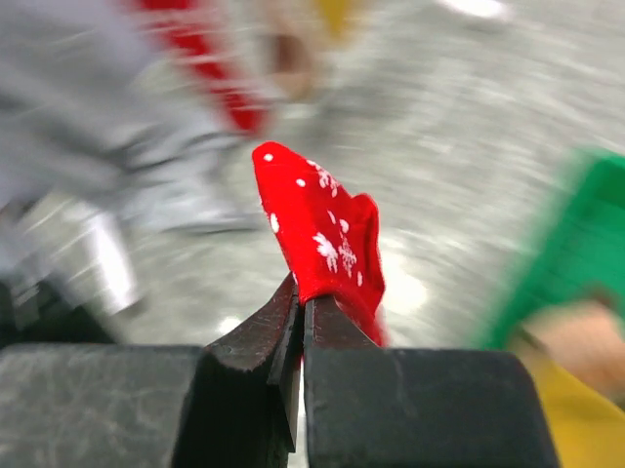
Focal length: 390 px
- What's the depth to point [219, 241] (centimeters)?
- 49.3 cm
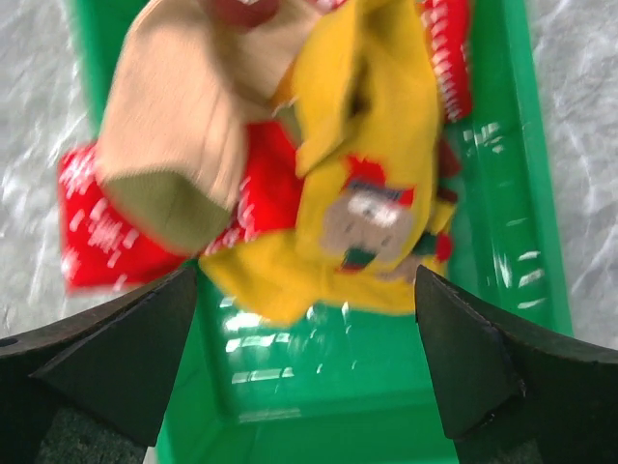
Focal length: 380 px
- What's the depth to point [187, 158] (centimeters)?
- 19.9 cm
